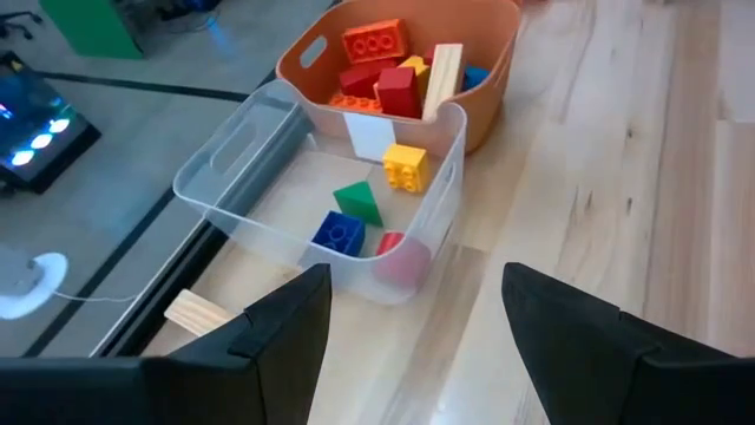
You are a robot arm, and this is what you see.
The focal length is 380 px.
[INFO] the orange block near <373, 41> max extent: 6.7 cm
[INFO] the orange block near <373, 41> distance from the blue block near <339, 235>: 21.9 cm
[INFO] the orange block near <373, 41> distance to camera: 39.4 cm
[INFO] depth to the blue block near <339, 235>: 29.8 cm
